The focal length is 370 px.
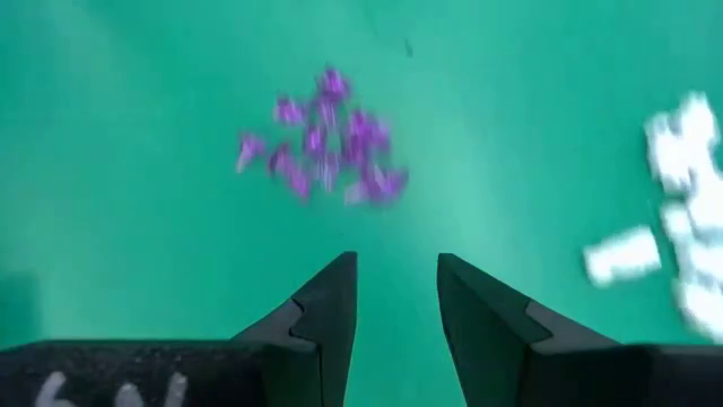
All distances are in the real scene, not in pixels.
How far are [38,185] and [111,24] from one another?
0.122 metres

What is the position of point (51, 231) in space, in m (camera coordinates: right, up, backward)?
(-0.198, -0.016, -0.230)

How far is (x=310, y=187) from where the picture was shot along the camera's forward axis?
227 millimetres

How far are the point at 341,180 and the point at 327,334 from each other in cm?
16.7

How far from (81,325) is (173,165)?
0.357ft

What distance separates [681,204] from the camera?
20.9 centimetres

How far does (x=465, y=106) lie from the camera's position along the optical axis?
23.2 cm

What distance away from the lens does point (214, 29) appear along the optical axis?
252 millimetres

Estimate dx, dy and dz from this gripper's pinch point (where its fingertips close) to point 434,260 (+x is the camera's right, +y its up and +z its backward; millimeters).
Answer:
(31, -13, -106)

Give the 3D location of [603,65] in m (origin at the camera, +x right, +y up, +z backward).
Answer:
(0.153, 0.089, -0.231)

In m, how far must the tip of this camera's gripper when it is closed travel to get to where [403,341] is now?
0.114

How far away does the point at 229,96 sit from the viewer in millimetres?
241

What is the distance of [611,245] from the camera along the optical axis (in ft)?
0.685

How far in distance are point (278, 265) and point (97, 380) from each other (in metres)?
0.185

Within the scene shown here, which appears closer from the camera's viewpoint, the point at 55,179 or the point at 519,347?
the point at 519,347

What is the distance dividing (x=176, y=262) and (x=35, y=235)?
9.6cm

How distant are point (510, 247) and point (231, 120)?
0.191m

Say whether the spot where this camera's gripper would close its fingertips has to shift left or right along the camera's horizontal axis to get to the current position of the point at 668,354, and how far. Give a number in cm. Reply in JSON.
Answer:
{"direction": "right", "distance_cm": 1.9}

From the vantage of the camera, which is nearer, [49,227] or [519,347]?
[519,347]

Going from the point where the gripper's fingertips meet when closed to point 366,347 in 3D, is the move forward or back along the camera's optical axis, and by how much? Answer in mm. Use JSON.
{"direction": "forward", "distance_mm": 98}

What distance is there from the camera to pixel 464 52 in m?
0.238

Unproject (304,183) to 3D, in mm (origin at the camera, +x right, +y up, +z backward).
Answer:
(-36, 14, -227)

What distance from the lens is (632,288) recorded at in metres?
0.205

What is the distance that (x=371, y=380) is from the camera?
8.00 inches

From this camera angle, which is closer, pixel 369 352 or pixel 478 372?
pixel 478 372
